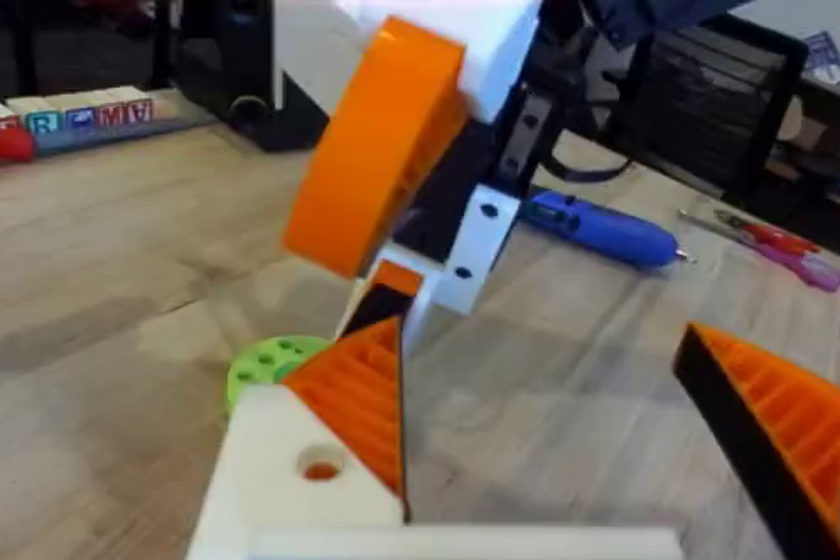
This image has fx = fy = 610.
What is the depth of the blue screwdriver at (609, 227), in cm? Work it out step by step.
Real size ≈ 4.3 cm
Endpoints: (602, 253), (615, 211)
Size in the image = √((615 - 602)² + (253 - 211)²) = 44 px
Distance = focal length × real size / size in the image = 610 × 4.3 / 44 = 59.6 cm
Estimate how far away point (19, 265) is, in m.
0.406
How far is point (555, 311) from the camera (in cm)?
53.0
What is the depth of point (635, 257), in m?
0.619
